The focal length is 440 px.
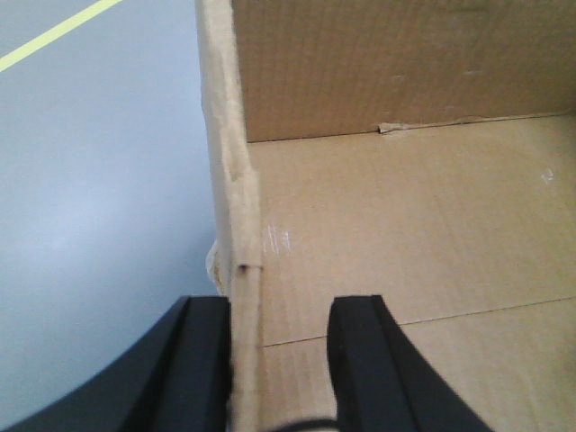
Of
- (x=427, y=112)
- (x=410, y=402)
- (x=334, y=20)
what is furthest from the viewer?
(x=427, y=112)

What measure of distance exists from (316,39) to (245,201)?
195mm

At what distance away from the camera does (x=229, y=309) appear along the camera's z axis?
9.6 centimetres

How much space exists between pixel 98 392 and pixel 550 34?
1.067 feet

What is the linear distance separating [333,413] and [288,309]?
0.211 ft

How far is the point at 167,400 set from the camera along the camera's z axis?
7.4 centimetres

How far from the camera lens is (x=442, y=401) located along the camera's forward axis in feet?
0.234

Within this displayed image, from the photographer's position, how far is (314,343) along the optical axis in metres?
0.272

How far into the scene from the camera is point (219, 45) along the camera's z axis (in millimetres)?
100

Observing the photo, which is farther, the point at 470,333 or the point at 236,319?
the point at 470,333

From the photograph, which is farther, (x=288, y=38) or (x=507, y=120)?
(x=507, y=120)

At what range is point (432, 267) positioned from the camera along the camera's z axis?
1.006 ft

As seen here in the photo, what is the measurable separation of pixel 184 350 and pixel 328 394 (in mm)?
192

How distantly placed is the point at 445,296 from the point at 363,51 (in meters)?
0.168

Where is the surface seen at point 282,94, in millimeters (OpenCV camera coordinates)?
(2, -68, 295)

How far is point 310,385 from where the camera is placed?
25.8 centimetres

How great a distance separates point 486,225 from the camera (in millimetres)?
326

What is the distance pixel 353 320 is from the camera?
0.093 metres

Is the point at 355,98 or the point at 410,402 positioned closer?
the point at 410,402

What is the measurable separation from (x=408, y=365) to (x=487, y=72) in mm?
283

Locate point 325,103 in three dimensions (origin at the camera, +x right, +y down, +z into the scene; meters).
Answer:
(0.032, -0.065, 0.308)

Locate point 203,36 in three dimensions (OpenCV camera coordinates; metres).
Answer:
(-0.018, -0.038, 0.104)

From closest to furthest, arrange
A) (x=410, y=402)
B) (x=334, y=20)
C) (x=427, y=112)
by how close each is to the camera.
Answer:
(x=410, y=402) → (x=334, y=20) → (x=427, y=112)
